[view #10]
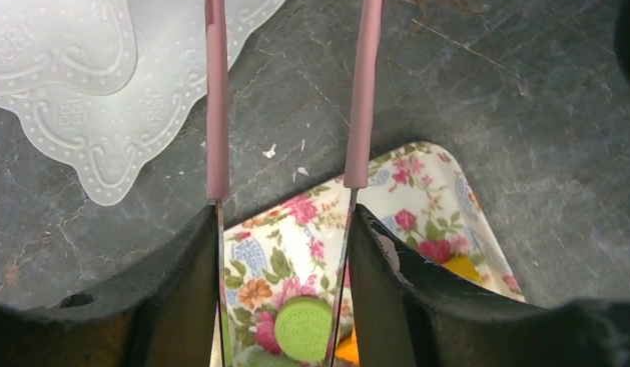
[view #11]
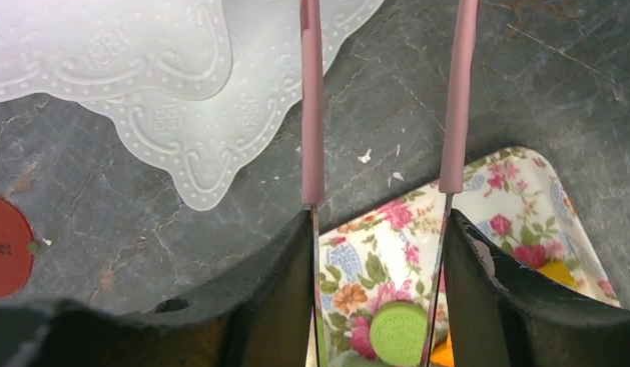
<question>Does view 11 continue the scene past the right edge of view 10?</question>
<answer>No</answer>
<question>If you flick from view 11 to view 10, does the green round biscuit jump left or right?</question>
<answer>Left</answer>
